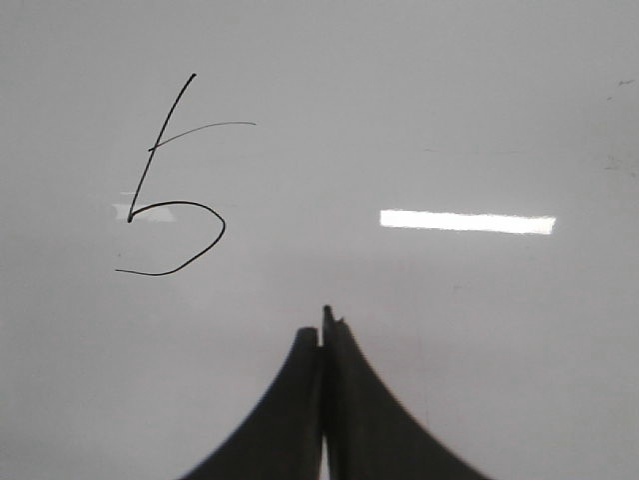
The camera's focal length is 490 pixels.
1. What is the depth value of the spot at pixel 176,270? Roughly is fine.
0.40 m.
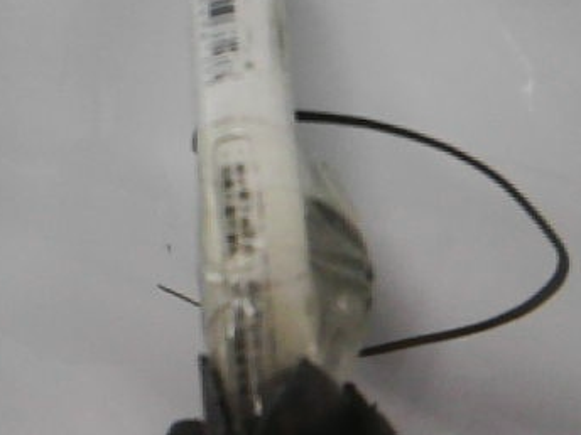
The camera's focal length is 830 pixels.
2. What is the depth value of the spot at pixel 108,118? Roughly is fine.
0.20 m.
